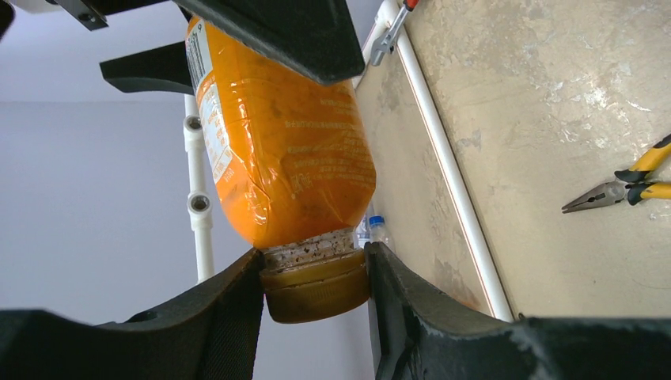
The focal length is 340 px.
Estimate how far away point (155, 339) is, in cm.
5.3
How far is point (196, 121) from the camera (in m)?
0.587
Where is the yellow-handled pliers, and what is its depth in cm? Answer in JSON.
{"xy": [627, 188], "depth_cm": 31.1}
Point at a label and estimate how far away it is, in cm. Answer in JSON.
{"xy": [217, 142], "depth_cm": 11.7}
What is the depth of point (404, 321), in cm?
8.3
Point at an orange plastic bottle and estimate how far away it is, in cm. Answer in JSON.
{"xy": [287, 146], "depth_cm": 11.1}
